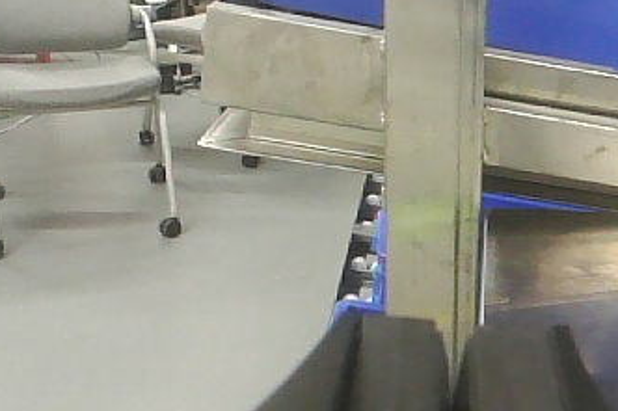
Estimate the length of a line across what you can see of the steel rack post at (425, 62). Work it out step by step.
Real size ≈ 6.0 cm
Edge pixels: (386, 62), (483, 62)
Size in pixels = 483 − 386 = 97 px
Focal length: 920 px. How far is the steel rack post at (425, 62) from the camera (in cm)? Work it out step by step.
Depth = focal length × real size / size in pixels = 920 × 6.0 / 97 = 56.9 cm
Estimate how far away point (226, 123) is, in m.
0.680
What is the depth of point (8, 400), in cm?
177.4
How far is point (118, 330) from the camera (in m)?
2.041
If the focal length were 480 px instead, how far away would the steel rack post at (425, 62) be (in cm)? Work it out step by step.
Depth = focal length × real size / size in pixels = 480 × 6.0 / 97 = 29.7 cm
